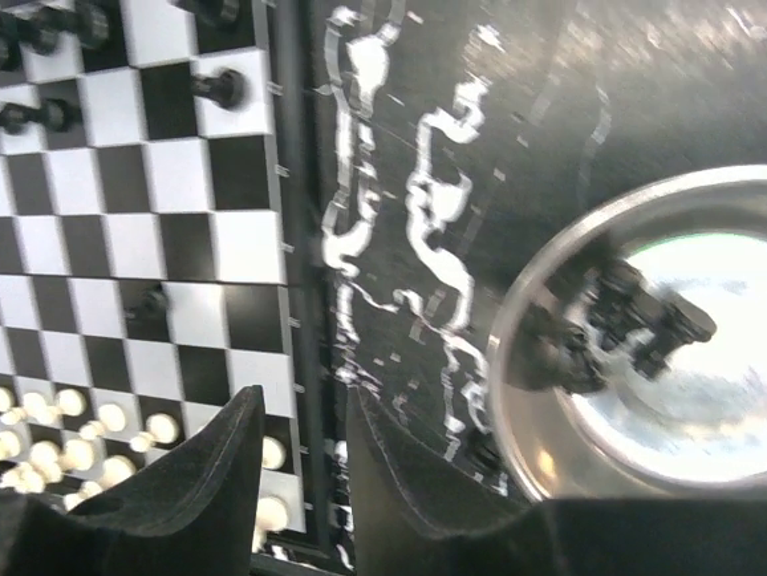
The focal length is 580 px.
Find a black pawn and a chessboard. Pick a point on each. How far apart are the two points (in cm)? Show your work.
Black pawn: at (220, 86), depth ≈ 22.8 cm
Chessboard: at (76, 222), depth ≈ 29.0 cm
Offset across the image ≈ 9.3 cm
Depth offset = 29.0 − 22.8 = 6.2 cm
Straight-line distance = √(offset across the image² + depth offset²) = √(9.3² + 6.2²) = 11.2 cm
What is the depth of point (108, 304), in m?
0.299
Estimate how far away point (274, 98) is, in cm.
22.7
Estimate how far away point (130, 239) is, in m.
0.279
